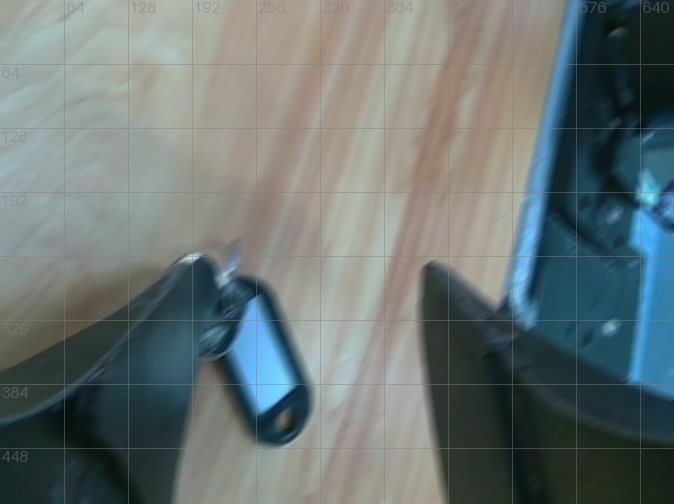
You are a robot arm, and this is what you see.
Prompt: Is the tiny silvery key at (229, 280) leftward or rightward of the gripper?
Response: left

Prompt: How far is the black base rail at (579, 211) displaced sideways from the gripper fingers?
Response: 12.0 centimeters right

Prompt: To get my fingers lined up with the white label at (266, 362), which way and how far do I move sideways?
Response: 1.2 centimeters left

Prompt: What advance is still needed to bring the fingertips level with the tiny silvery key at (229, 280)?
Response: 0.8 centimeters

